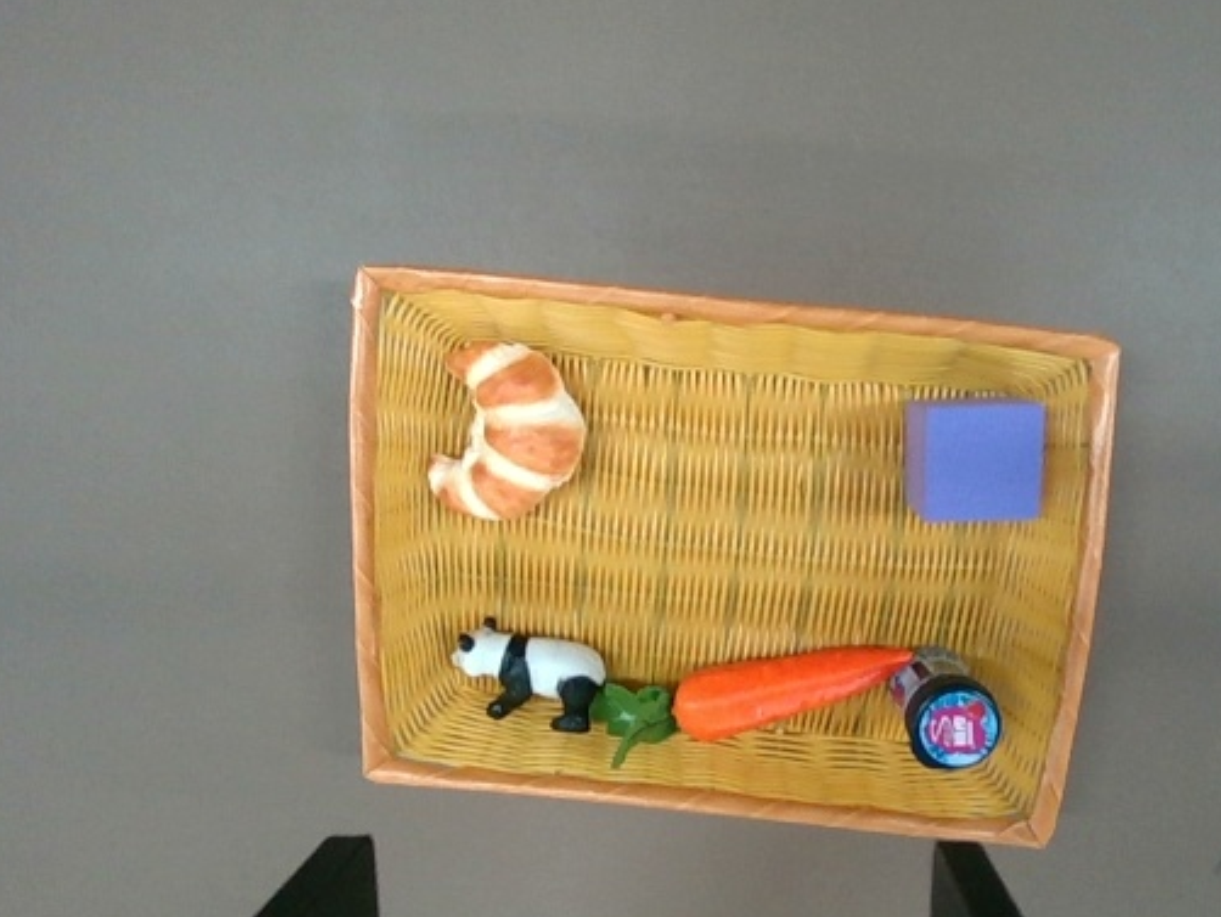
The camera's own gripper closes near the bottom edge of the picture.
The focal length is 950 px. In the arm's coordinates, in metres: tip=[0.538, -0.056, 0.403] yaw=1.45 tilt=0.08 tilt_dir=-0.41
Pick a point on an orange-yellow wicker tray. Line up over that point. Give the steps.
Orange-yellow wicker tray: at (735, 524)
Where the gripper would land: (711, 534)
Offset right in the image: about 0.014 m
Offset up in the image: about 0.006 m
Image right, in the arm's axes = (cos(yaw), sin(yaw)) = (cos(1.45), sin(1.45)) = (0.121, 0.993)
Image up, in the arm's axes = (-sin(yaw), cos(yaw)) = (-0.993, 0.121)
Move = offset right * image right + offset up * image up = 0.014 * (0.121, 0.993) + 0.006 * (-0.993, 0.121) = (-0.004, 0.015) m
Target = tip + move = (0.538, -0.056) + (-0.004, 0.015) = (0.534, -0.041) m
Distance to move = sqrt((-0.004)^2 + 0.015^2) = 0.016 m
Lined up already (within 0.02 m)? 0.016 < 0.02, so yes
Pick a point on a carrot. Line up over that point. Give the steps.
Carrot: at (745, 694)
Where the gripper would land: (711, 534)
Offset right in the image: about 0.018 m
Offset up in the image: about -0.090 m
Image right, in the arm's axes = (cos(yaw), sin(yaw)) = (cos(1.45), sin(1.45)) = (0.121, 0.993)
Image up, in the arm's axes = (-sin(yaw), cos(yaw)) = (-0.993, 0.121)
Move = offset right * image right + offset up * image up = 0.018 * (0.121, 0.993) + (-0.090) * (-0.993, 0.121) = (0.092, 0.007) m
Target = tip + move = (0.538, -0.056) + (0.092, 0.007) = (0.630, -0.049) m
Distance to move = sqrt(0.092^2 + 0.007^2) = 0.092 m
Lined up already (within 0.02 m)? 0.092 >= 0.02, so no
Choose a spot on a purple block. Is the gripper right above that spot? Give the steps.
Purple block: at (974, 451)
Where the gripper would land: (711, 534)
Offset right in the image: about 0.138 m
Offset up in the image: about 0.052 m
Image right, in the arm's axes = (cos(yaw), sin(yaw)) = (cos(1.45), sin(1.45)) = (0.121, 0.993)
Image up, in the arm's axes = (-sin(yaw), cos(yaw)) = (-0.993, 0.121)
Move = offset right * image right + offset up * image up = 0.138 * (0.121, 0.993) + 0.052 * (-0.993, 0.121) = (-0.035, 0.143) m
Target = tip + move = (0.538, -0.056) + (-0.035, 0.143) = (0.503, 0.087) m
Distance to move = sqrt((-0.035)^2 + 0.143^2) = 0.147 m
Lined up (within 0.02 m)? 0.147 >= 0.02, so no
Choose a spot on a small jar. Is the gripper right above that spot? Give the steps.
Small jar: at (952, 711)
Where the gripper would land: (711, 534)
Offset right in the image: about 0.126 m
Offset up in the image: about -0.082 m
Image right, in the arm's axes = (cos(yaw), sin(yaw)) = (cos(1.45), sin(1.45)) = (0.121, 0.993)
Image up, in the arm's axes = (-sin(yaw), cos(yaw)) = (-0.993, 0.121)
Move = offset right * image right + offset up * image up = 0.126 * (0.121, 0.993) + (-0.082) * (-0.993, 0.121) = (0.097, 0.115) m
Target = tip + move = (0.538, -0.056) + (0.097, 0.115) = (0.635, 0.059) m
Distance to move = sqrt(0.097^2 + 0.115^2) = 0.150 m
Lined up (within 0.02 m)? 0.150 >= 0.02, so no
